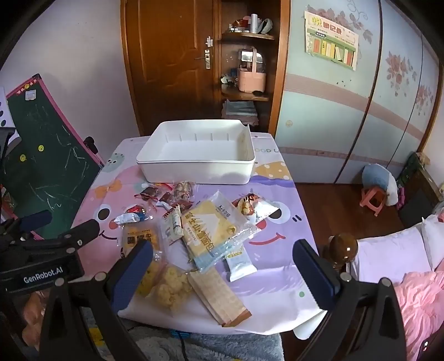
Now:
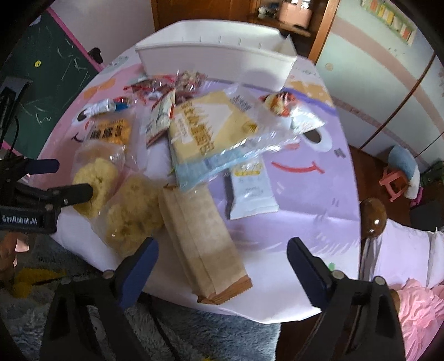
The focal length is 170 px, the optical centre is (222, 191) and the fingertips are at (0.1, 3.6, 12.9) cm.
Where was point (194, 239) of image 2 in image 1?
[213, 296]
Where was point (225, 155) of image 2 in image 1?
[220, 248]
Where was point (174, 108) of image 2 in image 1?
[181, 219]
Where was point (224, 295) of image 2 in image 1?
[236, 321]
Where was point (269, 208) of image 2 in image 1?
[251, 271]
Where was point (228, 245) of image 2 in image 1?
[232, 295]
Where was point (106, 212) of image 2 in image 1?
[157, 289]
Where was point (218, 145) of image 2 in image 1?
[215, 243]
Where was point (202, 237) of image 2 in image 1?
[217, 294]
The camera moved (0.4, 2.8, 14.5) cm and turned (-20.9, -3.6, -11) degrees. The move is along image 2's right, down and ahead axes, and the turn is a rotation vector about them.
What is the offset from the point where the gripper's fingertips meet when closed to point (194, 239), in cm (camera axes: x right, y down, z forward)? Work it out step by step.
In image 1: (213, 296)
Lens distortion: too large to triangulate
Depth by eye ≈ 15.1 cm
Right of the camera ≈ -2.6 cm
Down from the camera ≈ 4.5 cm
From the fingertips = (right, down, depth) - fingertips = (-2.6, 4.5, 15.1) - (0.1, 3.6, 12.9) = (-2.7, 0.9, 2.2) cm
Between the fingers? no
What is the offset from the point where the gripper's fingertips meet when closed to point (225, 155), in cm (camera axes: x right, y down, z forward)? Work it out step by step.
In image 1: (220, 248)
Lens distortion: too large to triangulate
Depth by eye ≈ 16.3 cm
Right of the camera = (x - centre x) * depth / focal length = (225 - 222) * 16.3 / 170 = 0.3 cm
Down from the camera = (y - centre y) * depth / focal length = (155 - 191) * 16.3 / 170 = -3.5 cm
From the fingertips = (right, down, depth) - fingertips = (0.3, -3.5, 16.3) - (0.1, 3.6, 12.9) = (0.2, -7.1, 3.4) cm
Between the fingers? no
